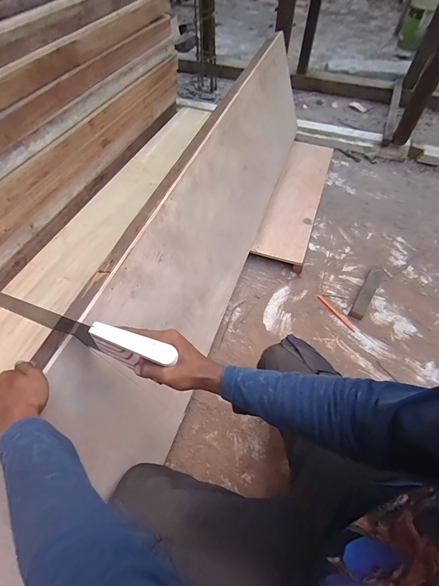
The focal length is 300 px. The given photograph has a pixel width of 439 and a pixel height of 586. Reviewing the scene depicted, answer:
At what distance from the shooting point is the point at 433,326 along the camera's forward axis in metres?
0.987

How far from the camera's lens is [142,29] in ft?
3.916

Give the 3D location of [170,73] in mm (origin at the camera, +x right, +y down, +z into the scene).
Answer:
(-247, -1100, 1501)

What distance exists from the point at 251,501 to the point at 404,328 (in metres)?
0.750

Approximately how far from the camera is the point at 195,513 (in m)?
0.500

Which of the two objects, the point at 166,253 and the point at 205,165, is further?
the point at 205,165

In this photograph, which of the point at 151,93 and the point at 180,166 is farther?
the point at 151,93

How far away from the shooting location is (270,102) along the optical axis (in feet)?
3.880

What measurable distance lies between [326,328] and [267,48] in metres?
1.005

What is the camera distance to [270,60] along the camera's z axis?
111.1 centimetres

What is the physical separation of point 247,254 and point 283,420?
2.417 ft

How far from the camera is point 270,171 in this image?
1198mm

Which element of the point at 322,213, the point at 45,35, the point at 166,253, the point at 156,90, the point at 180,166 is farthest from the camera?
the point at 156,90

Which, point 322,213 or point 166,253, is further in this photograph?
point 322,213

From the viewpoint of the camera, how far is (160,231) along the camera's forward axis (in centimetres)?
64.5

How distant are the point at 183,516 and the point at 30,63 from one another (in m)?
1.161

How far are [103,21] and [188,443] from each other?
1366mm

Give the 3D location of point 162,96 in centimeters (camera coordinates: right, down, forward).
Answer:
(-28.6, -97.6, 148.3)

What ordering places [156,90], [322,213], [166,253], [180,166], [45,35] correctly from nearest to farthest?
[166,253] < [180,166] < [45,35] < [322,213] < [156,90]

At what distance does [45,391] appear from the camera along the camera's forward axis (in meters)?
0.421

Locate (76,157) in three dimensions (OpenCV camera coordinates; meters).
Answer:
(-0.511, -0.484, 1.059)

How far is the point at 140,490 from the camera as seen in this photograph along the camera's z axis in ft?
1.708

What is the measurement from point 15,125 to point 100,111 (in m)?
0.358
